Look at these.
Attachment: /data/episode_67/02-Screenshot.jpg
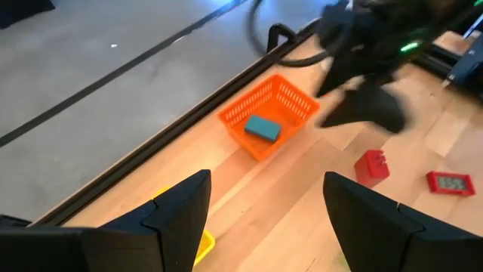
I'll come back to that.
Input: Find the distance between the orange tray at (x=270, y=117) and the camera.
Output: approx. 49.2cm
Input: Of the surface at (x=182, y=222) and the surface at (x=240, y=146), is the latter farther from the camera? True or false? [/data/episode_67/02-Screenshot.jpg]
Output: true
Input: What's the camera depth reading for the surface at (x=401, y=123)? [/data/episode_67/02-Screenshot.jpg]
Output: approx. 23.2cm
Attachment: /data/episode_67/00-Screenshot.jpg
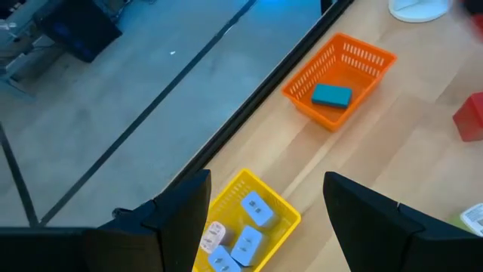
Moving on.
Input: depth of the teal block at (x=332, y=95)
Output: approx. 41.7cm
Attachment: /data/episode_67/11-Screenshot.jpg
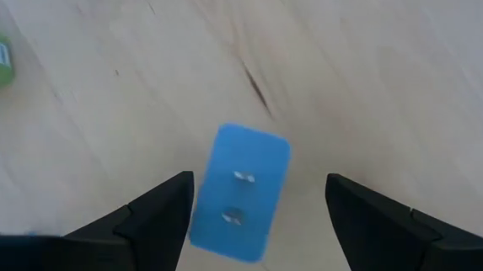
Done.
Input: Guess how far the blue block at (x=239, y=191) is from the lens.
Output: approx. 10.1cm
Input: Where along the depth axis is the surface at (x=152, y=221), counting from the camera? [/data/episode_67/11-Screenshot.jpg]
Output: approx. 6.8cm
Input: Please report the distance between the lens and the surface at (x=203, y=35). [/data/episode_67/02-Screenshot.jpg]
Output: approx. 196.1cm
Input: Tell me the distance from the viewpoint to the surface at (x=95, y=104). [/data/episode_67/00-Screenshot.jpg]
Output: approx. 208.3cm
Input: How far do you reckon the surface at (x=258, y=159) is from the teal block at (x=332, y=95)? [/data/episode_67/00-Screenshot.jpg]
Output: approx. 16.9cm
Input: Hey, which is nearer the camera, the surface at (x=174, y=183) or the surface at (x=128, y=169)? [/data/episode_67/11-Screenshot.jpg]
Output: the surface at (x=174, y=183)
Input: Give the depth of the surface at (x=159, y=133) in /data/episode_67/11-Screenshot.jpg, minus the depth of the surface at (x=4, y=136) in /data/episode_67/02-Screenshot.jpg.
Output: -131.2cm
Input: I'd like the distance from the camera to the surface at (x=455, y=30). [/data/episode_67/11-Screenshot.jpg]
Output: approx. 16.2cm
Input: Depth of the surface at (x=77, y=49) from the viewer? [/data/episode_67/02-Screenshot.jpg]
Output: approx. 188.0cm
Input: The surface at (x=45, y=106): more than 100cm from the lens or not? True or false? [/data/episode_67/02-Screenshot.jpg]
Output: true
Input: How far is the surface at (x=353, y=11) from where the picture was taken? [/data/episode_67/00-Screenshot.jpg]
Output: approx. 51.3cm
